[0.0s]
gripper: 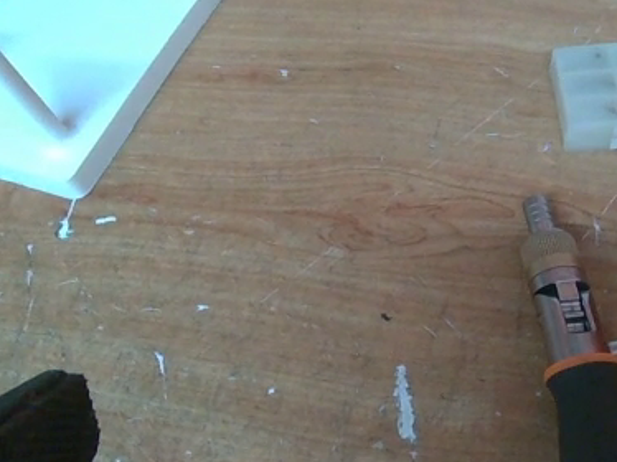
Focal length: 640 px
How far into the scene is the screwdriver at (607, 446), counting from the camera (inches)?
Close to 7.4 inches.

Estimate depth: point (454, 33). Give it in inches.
It's roughly 12.4 inches from the lens.

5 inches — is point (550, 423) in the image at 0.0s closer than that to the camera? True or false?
false

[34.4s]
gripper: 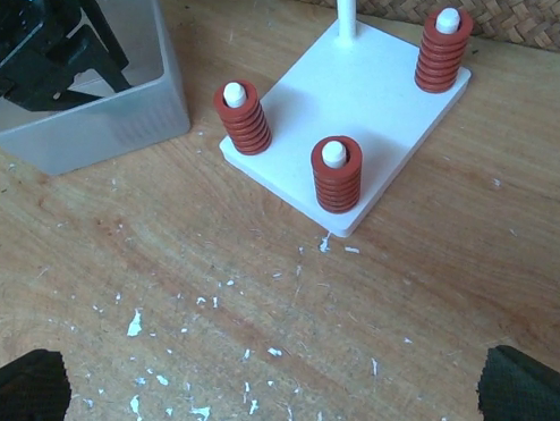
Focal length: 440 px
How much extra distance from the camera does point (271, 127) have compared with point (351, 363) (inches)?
That's about 2.6 inches.

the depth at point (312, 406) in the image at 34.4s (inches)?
Roughly 10.4 inches.

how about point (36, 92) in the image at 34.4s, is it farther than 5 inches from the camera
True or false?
true

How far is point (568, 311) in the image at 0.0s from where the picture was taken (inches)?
Depth: 8.5 inches.

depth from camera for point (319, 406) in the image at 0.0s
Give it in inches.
Depth: 9.5 inches.

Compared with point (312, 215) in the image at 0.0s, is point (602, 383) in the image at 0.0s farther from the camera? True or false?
false

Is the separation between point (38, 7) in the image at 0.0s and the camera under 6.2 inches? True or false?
false

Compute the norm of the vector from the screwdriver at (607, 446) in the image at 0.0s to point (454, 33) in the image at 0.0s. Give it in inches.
Approximately 8.3 inches.

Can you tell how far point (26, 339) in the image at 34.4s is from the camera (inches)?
The camera is 12.3 inches from point (26, 339) in the image at 34.4s.

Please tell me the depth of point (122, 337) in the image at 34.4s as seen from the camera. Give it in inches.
Looks like 11.9 inches.

